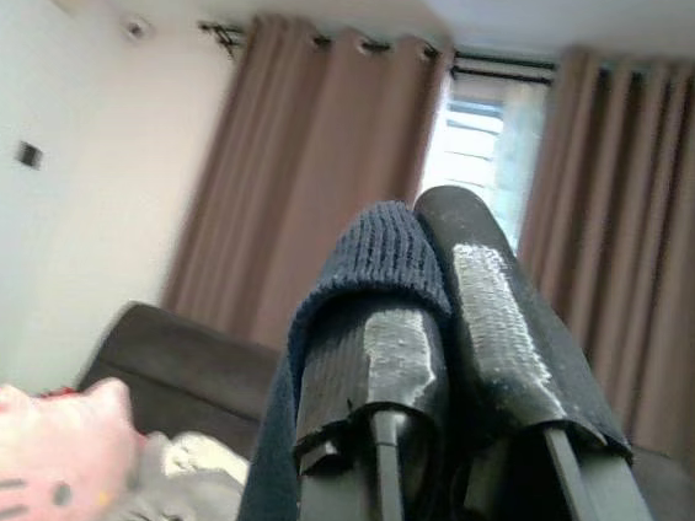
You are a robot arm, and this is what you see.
**How far are the point at (315, 472) and the point at (447, 275) from each other?
[A] 7 centimeters
[B] 3 centimeters
[C] 2 centimeters**
B

**Estimate the camera's range to the navy cloth located at (368, 263).
[A] 7 centimeters
[B] 3 centimeters**
A

**Seen from the camera, which is farther off, the point at (485, 257) or the point at (27, 517)?
[A] the point at (27, 517)
[B] the point at (485, 257)**
A

**Tell me the distance from the viewpoint to the point at (92, 482).
[A] 95 centimeters
[B] 44 centimeters**
A

**What's the 3D distance the navy cloth located at (368, 263) to the point at (233, 481)?
[A] 70 centimeters
[B] 102 centimeters
[C] 221 centimeters
[D] 150 centimeters**
B

**From where the camera stands, is the point at (447, 275) or the point at (10, 449) closer?
[A] the point at (10, 449)
[B] the point at (447, 275)**
B

**What distance separates the point at (315, 472) from the camera?
[A] 7 centimeters
[B] 11 centimeters**
A

**Now find how far the point at (27, 517) is from the point at (10, 449).
[A] 12 centimeters
[B] 21 centimeters
[C] 7 centimeters**
A

